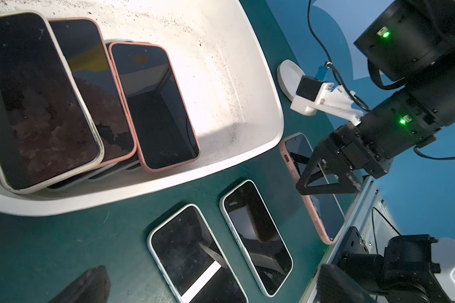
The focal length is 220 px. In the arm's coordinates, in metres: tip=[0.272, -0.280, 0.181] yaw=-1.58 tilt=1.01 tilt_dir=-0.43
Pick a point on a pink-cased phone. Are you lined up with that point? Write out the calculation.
Pink-cased phone: pixel (147, 44)
Where the gripper would land if it went straight down: (123, 257)
Gap right in the image ~ -0.017 m (measured parallel to the ground, though from here the point appears right of the landing spot)
Gap up in the image ~ 0.224 m
Image right, in the arm's axes = (cos(yaw), sin(yaw)) = (cos(-1.58), sin(-1.58)) = (-0.009, -1.000)
Image up, in the arm's axes = (-sin(yaw), cos(yaw)) = (1.000, -0.009)
Move = gap right * image right + gap up * image up = -0.017 * (-0.009, -1.000) + 0.224 * (1.000, -0.009) = (0.224, 0.015) m
Target = tip + move = (0.272, -0.280) + (0.224, 0.015) = (0.496, -0.265) m
Distance to move = sqrt(0.224**2 + 0.015**2) = 0.225 m
Lined up (within 0.02 m)? 0.225 >= 0.02, so no
